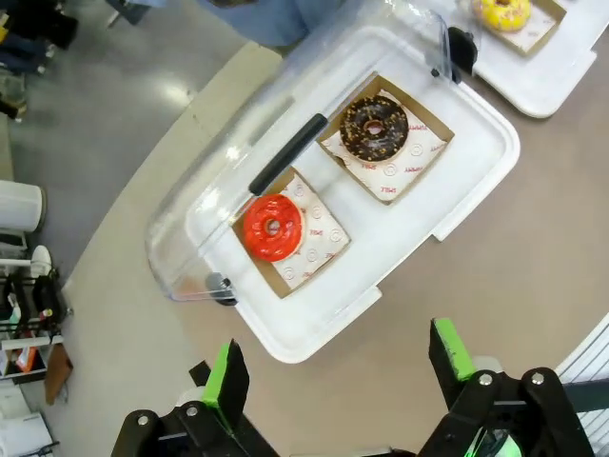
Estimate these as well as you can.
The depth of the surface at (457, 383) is 10.7 centimetres.
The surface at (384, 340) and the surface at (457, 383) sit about 34.4 centimetres from each other.
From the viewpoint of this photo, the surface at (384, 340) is 43.5 centimetres away.
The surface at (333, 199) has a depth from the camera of 46.3 centimetres.
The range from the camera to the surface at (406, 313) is 43.3 centimetres.
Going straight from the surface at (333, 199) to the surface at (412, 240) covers 11.9 centimetres.
